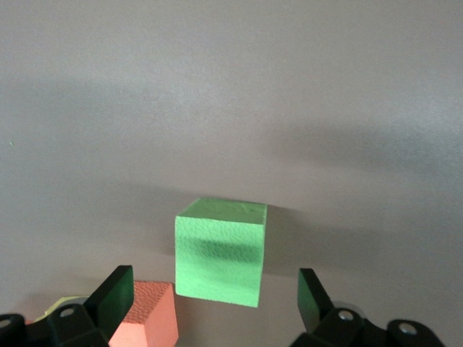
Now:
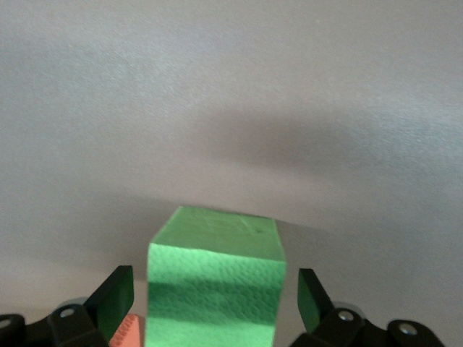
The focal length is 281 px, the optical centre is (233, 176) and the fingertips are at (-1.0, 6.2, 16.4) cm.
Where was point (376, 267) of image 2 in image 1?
[347, 239]
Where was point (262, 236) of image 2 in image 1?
[253, 213]
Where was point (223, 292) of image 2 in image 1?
[224, 247]
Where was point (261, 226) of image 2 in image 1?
[255, 208]
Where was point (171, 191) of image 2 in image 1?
[191, 187]
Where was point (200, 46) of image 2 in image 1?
[205, 85]
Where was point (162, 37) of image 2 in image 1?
[179, 81]
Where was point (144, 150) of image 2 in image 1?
[171, 158]
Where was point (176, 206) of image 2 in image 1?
[195, 197]
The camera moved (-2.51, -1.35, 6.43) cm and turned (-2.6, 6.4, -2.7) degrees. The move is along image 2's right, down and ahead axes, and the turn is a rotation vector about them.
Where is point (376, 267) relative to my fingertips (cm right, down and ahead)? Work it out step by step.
Match in image 1: (347, 239)
Lens distortion: small
Without the rotation = (347, 239) rotated by (2.6, -6.4, 2.7) degrees = (308, 228)
Disparity in x = 308 - 376 = -68 px
Pixels from centre = 308 - 233 = 75 px
Depth = (focal length * move right - pixels from centre * move ahead) / disparity = (281 * (-2.51) - 75 * 6.43) / (-68) = (-705.31 - 482.25) / (-68) = -1187.56 / (-68) = 17.5 cm
Right of the camera = (x - centre x) * depth / focal length = (376 - 233) * 17.5 / 281 = 8.9 cm
Down from the camera = (y - centre y) * depth / focal length = (267 - 176) * 17.5 / 281 = 5.7 cm
Offset = (right, down, depth) - fingertips = (8.9, 5.7, 17.5) - (-1.0, 6.2, 16.4) = (9.9, -0.5, 1.1) cm
If I closed now, would that point be between the fingertips? no
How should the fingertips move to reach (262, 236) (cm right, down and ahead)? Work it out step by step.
Match in image 1: (253, 213)
Lens distortion: small
Without the rotation = (253, 213) rotated by (2.6, -6.4, 2.7) degrees = (220, 200)
Disparity in x = 220 - 262 = -42 px
Pixels from centre = 220 - 233 = -13 px
Depth = (focal length * move right - pixels from centre * move ahead) / disparity = (281 * (-2.51) - (-13) * 6.43) / (-42) = (-705.31 - (-83.59)) / (-42) = -621.72 / (-42) = 14.8 cm
Right of the camera = (x - centre x) * depth / focal length = (262 - 233) * 14.8 / 281 = 1.5 cm
Down from the camera = (y - centre y) * depth / focal length = (236 - 176) * 14.8 / 281 = 3.2 cm
Offset = (right, down, depth) - fingertips = (1.5, 3.2, 14.8) - (-1.0, 6.2, 16.4) = (2.5, -3.0, -1.6) cm
If I closed now, would that point be between the fingertips? no
